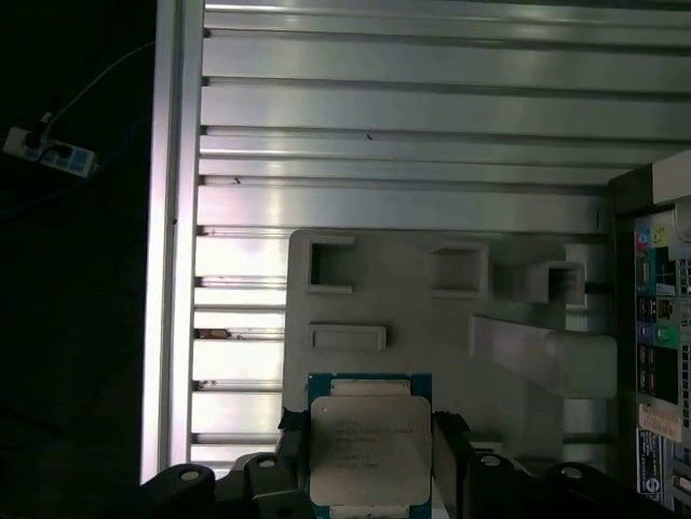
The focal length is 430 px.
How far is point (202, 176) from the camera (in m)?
0.34
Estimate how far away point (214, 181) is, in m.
0.34
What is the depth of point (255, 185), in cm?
33.7
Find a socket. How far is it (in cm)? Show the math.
Position in the image: (80, 162)
Edge pixels: (46, 166), (54, 140)
Apparent size = √((54 - 46)² + (166 - 140)²) = 27 px
True size ≈ 7.2 cm
Depth = focal length × true size / apparent size = 430 × 7.2 / 27 = 114.7 cm
